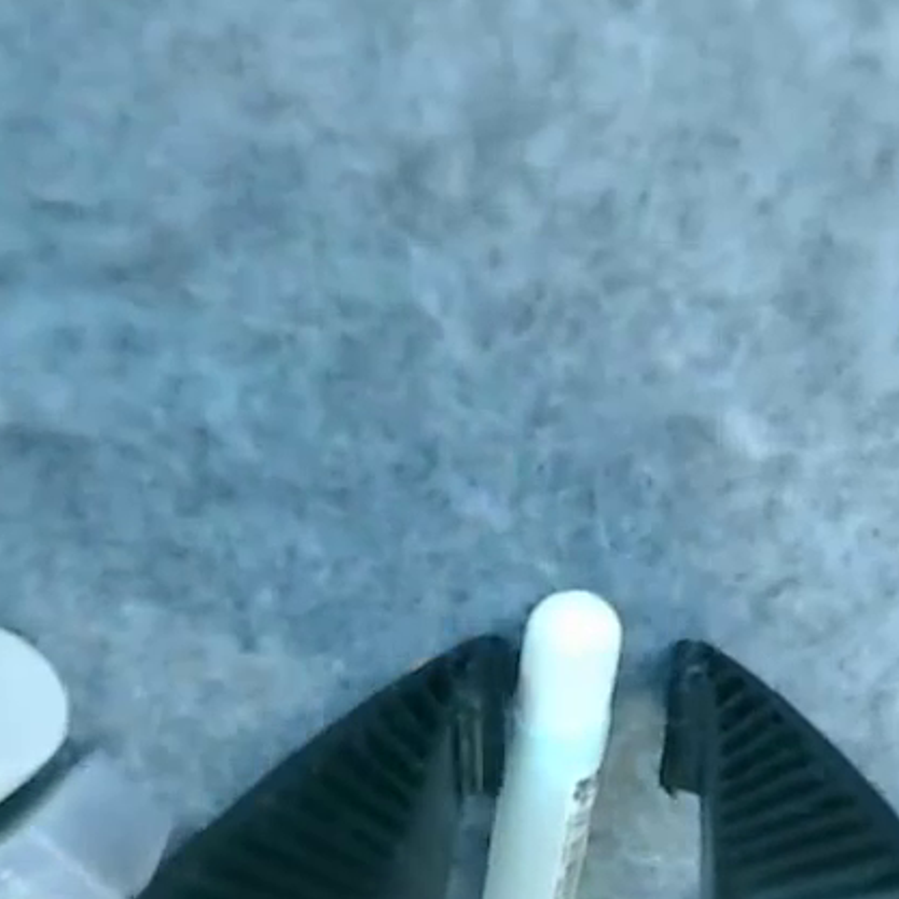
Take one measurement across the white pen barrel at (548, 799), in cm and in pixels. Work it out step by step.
Real size: about 1.1 cm
Opposite edges: (500, 791), (591, 806)
Size in the image = sqrt((591 - 500)^2 + (806 - 791)^2) = 92 px
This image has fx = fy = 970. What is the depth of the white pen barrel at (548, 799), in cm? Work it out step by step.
Depth = focal length * real size / size in the image = 970 * 1.1 / 92 = 11.6 cm
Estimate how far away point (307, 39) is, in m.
0.091
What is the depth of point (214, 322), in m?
0.103
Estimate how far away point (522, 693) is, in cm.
11.4
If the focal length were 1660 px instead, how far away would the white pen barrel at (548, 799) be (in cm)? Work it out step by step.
Depth = focal length * real size / size in the image = 1660 * 1.1 / 92 = 19.8 cm
